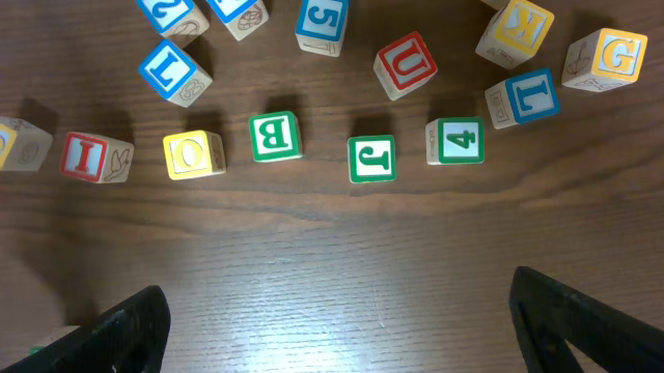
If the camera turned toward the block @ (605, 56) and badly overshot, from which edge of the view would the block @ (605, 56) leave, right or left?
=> Left.
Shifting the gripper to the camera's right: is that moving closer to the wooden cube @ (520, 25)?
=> Yes.
